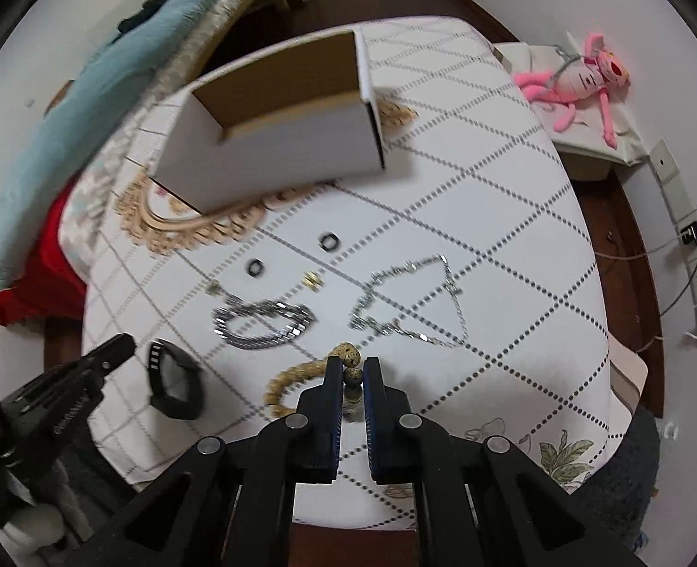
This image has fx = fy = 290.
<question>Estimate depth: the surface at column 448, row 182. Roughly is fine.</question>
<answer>19 centimeters</answer>
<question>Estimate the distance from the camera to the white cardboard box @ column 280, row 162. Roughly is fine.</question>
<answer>19 centimeters</answer>
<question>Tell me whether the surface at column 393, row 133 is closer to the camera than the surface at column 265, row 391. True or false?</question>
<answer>false</answer>
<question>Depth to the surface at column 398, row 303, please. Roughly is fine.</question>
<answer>18 centimeters</answer>
